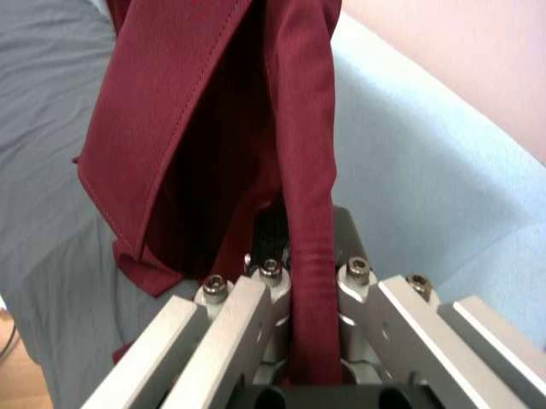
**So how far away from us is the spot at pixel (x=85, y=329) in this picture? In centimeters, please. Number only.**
48.4

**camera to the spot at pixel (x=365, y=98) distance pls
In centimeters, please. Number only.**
55.7

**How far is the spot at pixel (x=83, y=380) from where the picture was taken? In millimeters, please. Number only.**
445

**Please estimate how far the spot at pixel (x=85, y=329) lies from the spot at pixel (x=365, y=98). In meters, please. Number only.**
0.615

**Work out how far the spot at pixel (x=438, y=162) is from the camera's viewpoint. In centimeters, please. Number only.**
50.9

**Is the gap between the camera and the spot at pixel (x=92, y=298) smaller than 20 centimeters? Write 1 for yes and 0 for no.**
0

